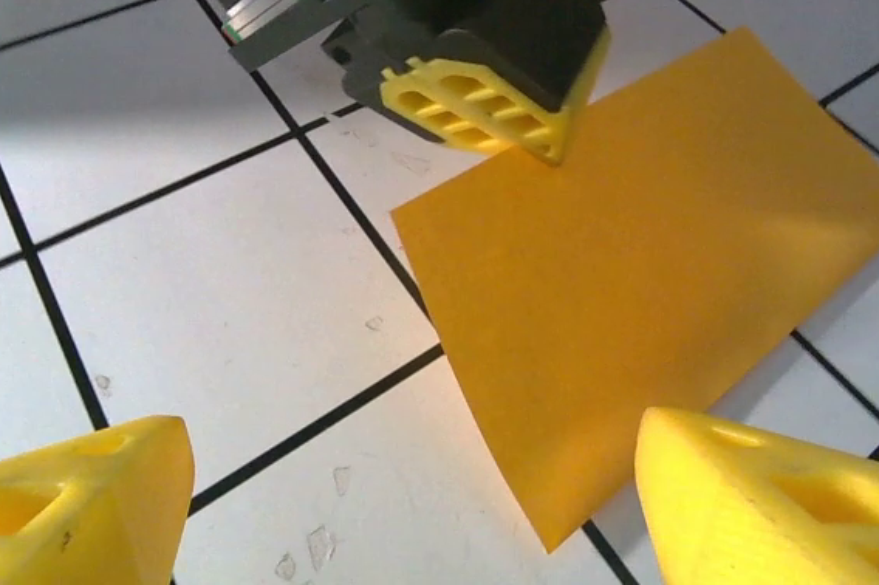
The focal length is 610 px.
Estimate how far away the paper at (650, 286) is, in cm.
19.5
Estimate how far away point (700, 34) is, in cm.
28.3
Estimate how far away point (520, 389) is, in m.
0.169
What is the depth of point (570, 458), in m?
0.167
